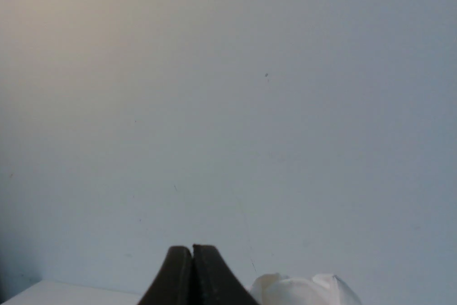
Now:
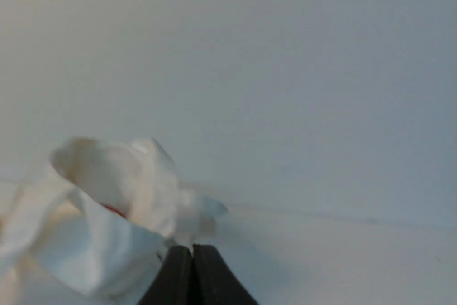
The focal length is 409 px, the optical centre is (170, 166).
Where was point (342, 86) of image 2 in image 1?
out of view
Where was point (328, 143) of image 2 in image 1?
out of view
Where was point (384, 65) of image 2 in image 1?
out of view
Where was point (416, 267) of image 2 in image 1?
out of view
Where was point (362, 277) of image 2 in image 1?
on the gripper
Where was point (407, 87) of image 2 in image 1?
out of view
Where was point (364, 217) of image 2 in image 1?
out of view
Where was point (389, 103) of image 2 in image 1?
out of view
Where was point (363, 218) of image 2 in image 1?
out of view
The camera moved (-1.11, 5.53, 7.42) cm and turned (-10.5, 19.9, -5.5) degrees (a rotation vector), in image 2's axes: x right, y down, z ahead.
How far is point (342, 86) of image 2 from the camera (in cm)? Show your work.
Same point in image 1: out of view, so can't triangulate
Depth by eye ≈ 52.1 cm
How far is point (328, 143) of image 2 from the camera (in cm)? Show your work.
Same point in image 1: out of view, so can't triangulate
Depth by eye ≈ 55.4 cm
